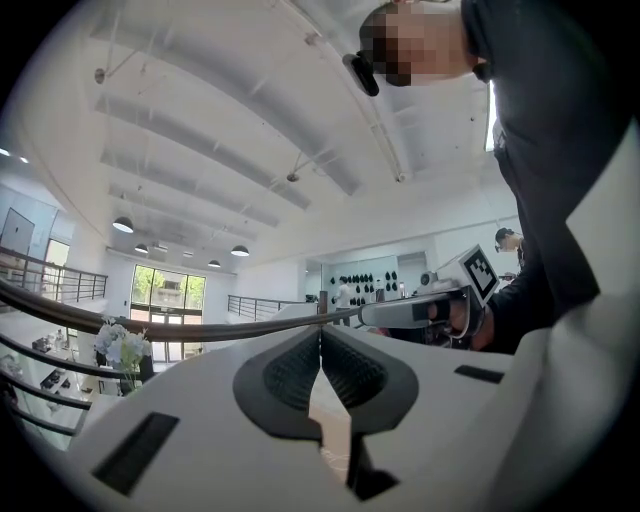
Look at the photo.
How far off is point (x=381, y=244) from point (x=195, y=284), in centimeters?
779.5cm.
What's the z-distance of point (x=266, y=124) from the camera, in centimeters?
178.0cm.
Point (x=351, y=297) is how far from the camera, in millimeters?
5018mm.
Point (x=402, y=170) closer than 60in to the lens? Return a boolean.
False
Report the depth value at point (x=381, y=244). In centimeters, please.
299.3cm.
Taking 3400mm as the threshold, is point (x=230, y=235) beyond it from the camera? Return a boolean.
True
